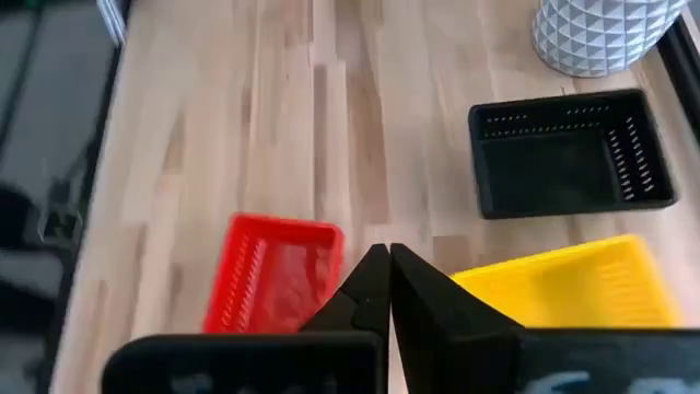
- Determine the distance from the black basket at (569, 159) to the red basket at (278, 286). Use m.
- Roughly 0.347 m
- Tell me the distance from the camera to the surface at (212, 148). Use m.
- Roughly 0.468 m
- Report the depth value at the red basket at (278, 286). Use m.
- Roughly 0.391 m
